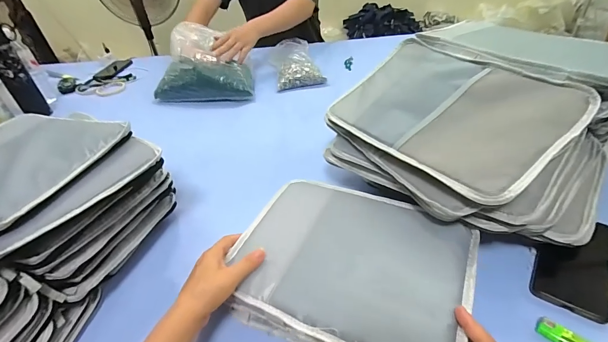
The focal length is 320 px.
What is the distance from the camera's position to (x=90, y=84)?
43.19 inches

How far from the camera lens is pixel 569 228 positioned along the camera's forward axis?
0.41 metres

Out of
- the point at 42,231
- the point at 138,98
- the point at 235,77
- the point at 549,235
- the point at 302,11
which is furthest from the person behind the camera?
the point at 302,11

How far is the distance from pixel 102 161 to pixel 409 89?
46.8 centimetres

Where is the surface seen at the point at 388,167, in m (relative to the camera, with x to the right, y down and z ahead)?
(0.125, -0.005, 0.470)

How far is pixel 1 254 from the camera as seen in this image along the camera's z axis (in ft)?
1.09

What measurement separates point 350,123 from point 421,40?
0.742 feet

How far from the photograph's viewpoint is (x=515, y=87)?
0.44 metres

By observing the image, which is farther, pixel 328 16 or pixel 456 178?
pixel 328 16

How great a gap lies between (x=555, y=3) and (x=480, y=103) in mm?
2124

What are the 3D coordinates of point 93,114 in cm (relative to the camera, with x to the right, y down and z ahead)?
(-61.3, -16.5, 92.7)

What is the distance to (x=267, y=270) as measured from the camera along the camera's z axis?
15.49 inches

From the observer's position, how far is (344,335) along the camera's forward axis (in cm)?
32.9

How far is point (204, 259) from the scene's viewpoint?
0.39 metres

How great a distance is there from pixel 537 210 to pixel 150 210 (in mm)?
545

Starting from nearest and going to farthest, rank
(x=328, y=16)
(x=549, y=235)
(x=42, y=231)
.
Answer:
1. (x=42, y=231)
2. (x=549, y=235)
3. (x=328, y=16)

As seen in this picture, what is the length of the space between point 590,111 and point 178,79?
903mm

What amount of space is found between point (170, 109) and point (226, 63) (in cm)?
21.5

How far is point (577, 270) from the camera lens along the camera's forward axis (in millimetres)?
433

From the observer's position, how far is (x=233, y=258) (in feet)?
1.36

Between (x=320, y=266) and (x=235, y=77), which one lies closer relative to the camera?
(x=320, y=266)

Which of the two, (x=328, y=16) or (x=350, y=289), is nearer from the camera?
(x=350, y=289)

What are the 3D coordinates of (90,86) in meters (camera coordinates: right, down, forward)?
(-0.728, -0.288, 1.086)
